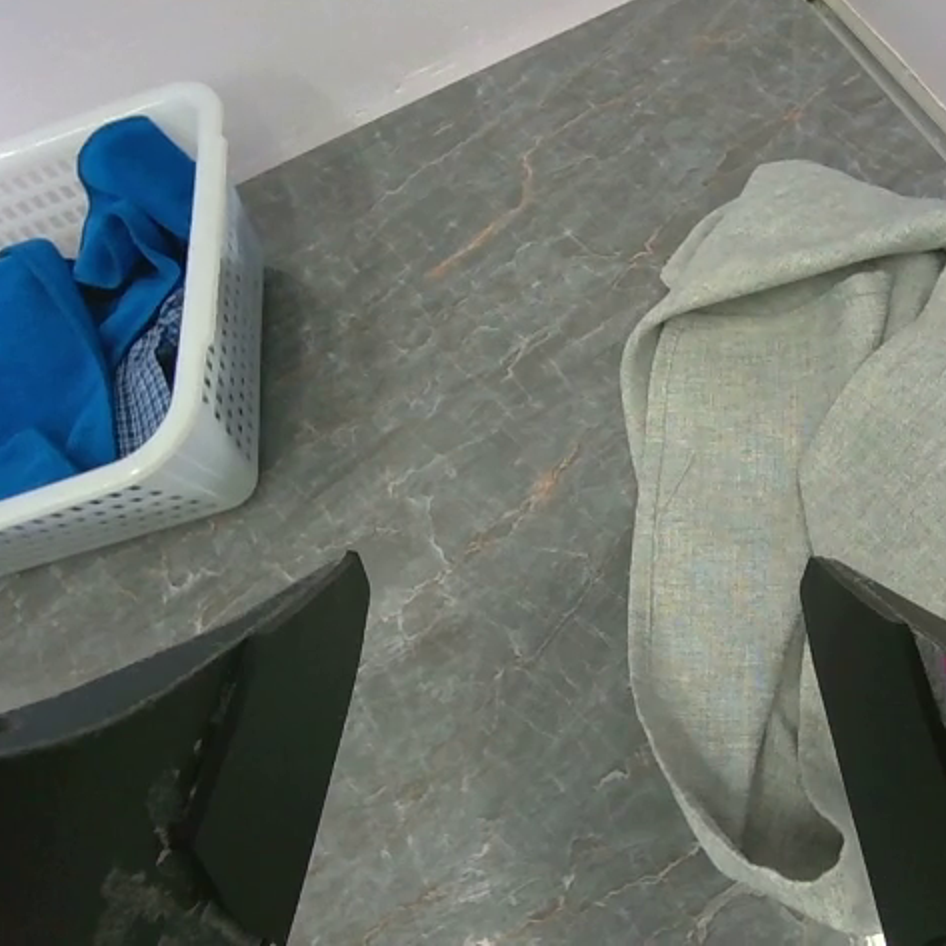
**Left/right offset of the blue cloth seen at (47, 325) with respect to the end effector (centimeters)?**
Roughly 29.6 cm left.

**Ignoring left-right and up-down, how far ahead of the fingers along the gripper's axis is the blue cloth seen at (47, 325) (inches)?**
I'd say 10.1 in.

